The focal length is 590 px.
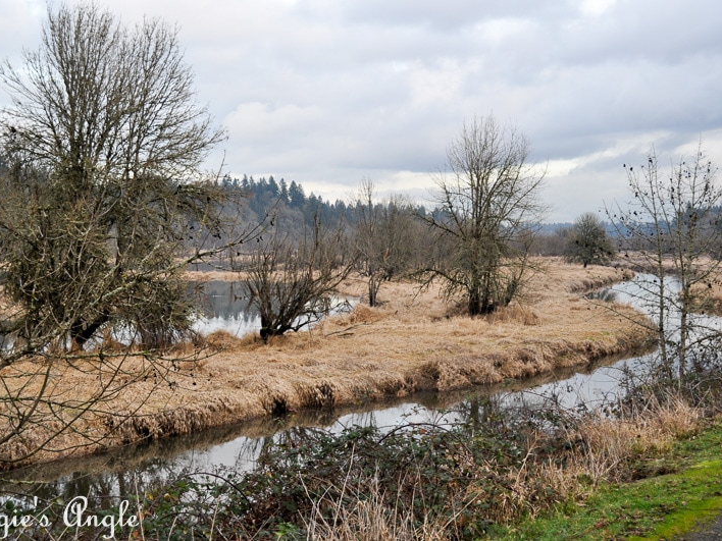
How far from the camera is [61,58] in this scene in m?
15.9

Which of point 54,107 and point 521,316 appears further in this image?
point 521,316

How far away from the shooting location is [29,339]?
15.0ft

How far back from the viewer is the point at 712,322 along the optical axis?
2126 centimetres

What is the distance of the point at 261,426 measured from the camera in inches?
483

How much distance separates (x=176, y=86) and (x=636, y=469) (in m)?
16.1

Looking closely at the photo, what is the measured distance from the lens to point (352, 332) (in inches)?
797

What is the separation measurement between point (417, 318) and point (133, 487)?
15803 mm

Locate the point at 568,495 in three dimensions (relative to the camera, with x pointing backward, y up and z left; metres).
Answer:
(-6.13, -2.35, -2.16)

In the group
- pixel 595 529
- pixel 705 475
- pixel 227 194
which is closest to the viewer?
pixel 595 529

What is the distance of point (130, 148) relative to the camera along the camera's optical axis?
16221 mm

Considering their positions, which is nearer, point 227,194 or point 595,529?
point 595,529

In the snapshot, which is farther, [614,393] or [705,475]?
[614,393]

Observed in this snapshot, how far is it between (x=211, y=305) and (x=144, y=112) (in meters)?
5.77

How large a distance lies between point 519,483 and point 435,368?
9581mm

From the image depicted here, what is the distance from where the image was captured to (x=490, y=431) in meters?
8.00

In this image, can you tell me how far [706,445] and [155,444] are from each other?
29.6 ft

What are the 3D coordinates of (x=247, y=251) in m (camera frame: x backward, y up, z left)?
(-21.65, 0.71, 4.16)

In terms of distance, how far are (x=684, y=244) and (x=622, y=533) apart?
8.77 m

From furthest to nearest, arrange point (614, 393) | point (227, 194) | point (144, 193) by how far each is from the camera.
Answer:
point (227, 194)
point (144, 193)
point (614, 393)

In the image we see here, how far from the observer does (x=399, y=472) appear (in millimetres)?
6431

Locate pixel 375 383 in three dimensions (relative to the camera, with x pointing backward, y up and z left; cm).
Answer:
(-1477, -283, -37)

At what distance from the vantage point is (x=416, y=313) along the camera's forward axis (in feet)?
83.4
